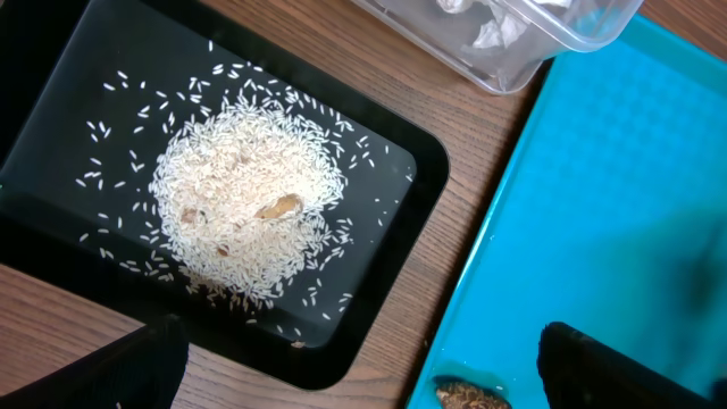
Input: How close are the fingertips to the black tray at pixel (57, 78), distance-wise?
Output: 26.9 cm.
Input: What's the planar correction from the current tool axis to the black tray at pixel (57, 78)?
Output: 19.8 cm left; 4.2 cm up.
